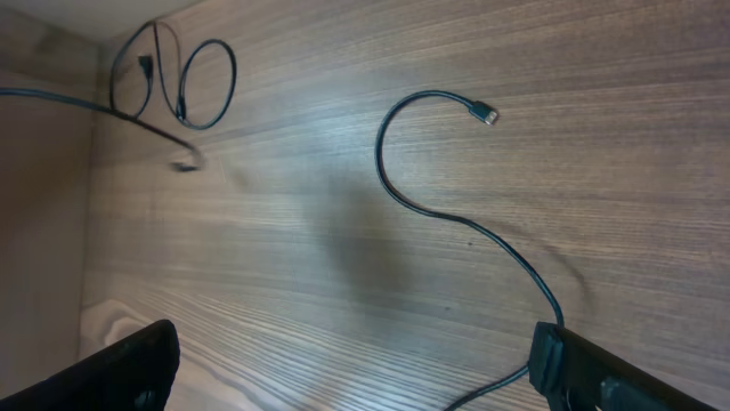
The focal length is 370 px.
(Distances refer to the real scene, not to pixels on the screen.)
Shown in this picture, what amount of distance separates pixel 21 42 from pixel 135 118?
0.835ft

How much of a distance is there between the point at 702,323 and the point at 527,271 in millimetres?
130

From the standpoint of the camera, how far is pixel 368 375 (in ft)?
1.429

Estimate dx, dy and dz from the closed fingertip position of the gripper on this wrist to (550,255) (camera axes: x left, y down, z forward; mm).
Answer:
(-177, 13, 250)

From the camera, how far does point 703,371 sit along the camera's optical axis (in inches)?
11.26

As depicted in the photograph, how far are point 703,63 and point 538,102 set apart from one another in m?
0.121

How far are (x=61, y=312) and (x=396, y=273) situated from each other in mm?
782

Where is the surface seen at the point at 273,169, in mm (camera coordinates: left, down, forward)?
(126, -50, 532)

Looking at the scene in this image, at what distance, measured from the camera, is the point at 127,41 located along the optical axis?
2.518 feet

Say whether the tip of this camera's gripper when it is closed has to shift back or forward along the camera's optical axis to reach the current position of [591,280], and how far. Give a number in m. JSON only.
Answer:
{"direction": "forward", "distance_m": 0.232}

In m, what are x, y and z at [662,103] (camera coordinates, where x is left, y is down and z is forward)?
(-0.253, -0.085, 0.307)

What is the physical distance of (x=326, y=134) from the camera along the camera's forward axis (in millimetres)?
485

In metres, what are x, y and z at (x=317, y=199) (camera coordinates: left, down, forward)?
(0.057, -0.007, 0.487)

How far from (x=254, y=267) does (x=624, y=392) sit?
0.520 metres

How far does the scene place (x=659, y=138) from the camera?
30.7cm

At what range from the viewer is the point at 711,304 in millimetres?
286

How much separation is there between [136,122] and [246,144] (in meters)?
0.325

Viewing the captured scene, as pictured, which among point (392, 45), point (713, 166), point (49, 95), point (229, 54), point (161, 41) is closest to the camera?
point (713, 166)

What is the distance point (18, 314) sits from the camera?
2.379 ft

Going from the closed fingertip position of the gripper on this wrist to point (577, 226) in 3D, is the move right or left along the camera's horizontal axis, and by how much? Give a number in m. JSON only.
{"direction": "right", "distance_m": 0.197}

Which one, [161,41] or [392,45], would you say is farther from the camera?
[161,41]

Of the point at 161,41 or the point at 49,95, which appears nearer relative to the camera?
the point at 161,41

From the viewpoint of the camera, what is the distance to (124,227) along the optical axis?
73.0 centimetres

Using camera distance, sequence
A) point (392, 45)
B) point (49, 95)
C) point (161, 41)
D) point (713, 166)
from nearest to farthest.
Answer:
1. point (713, 166)
2. point (392, 45)
3. point (161, 41)
4. point (49, 95)

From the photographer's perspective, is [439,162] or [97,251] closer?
[439,162]

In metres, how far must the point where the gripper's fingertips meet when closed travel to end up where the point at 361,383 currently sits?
0.389

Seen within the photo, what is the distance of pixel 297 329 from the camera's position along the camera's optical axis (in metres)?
0.494
